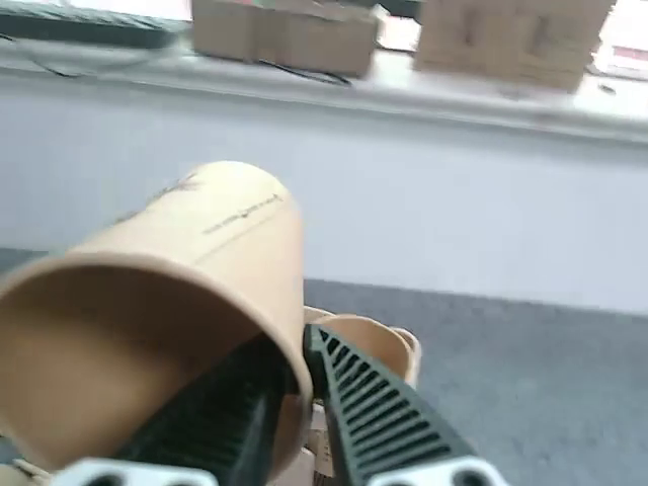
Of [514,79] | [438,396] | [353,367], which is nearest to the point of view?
[353,367]

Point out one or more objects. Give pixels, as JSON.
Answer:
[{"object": "held cup", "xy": [151, 304]}]

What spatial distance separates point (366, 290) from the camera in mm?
572

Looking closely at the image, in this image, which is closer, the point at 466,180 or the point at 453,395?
the point at 453,395

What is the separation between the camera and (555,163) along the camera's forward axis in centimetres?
51.1

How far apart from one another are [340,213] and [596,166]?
0.960 ft

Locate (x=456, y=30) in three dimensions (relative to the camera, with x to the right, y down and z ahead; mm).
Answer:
(123, -219, 472)

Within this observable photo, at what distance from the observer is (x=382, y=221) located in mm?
565

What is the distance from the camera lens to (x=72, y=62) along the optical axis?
1.537 ft

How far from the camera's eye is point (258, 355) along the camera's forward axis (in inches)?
4.32

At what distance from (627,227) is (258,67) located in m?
0.463

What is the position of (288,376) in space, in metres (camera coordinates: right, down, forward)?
(-0.012, 0.033, 0.114)

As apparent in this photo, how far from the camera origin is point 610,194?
1.729ft

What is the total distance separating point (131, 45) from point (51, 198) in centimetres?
24.0

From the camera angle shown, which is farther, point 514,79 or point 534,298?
point 534,298

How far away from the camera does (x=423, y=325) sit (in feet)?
1.728

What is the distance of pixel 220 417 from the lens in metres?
0.089

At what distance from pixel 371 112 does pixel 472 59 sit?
0.392 feet
